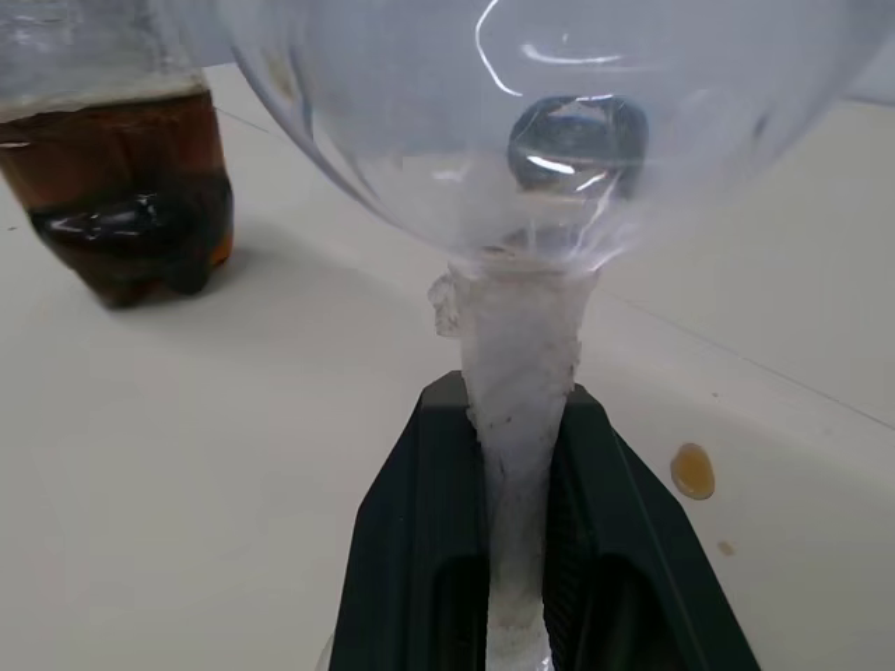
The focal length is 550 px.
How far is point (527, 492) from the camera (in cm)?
7.1
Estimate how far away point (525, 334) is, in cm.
6.3
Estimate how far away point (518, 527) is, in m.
0.07
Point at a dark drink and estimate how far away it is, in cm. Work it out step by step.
Position in the image: (119, 185)
Opposite edges: (104, 103), (134, 301)
Span in the image = √((134 - 104)² + (301 - 103)²) = 200 px
True span ≈ 7.3 cm
Distance from the camera = focal length · true span / span in the image = 550 · 7.3 / 200 = 20.1 cm
